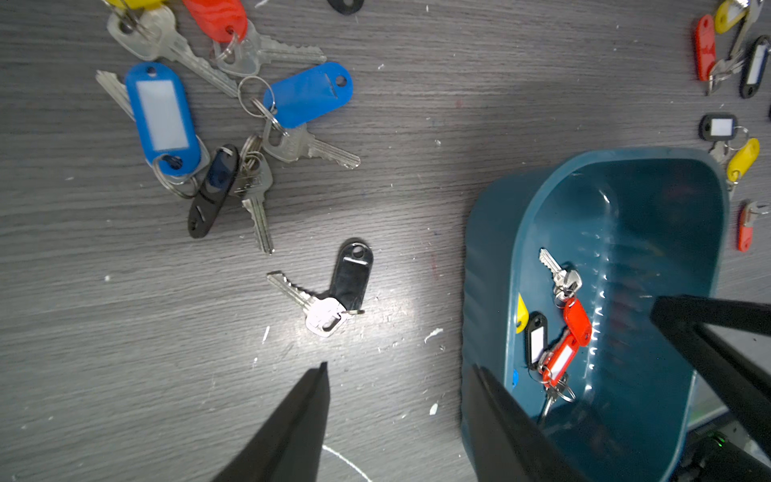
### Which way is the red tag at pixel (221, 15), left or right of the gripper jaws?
left

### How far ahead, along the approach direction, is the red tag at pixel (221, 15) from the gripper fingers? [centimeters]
9.3 cm

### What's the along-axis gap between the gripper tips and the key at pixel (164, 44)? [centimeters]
8.5 cm

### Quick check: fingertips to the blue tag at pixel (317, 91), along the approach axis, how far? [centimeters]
9.9 cm

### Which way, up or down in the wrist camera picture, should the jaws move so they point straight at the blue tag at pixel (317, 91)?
up

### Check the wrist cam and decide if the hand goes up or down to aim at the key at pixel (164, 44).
up

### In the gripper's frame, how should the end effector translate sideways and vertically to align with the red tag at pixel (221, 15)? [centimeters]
left 8.0 cm; up 11.6 cm

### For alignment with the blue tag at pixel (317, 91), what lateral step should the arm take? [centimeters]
left 4.0 cm

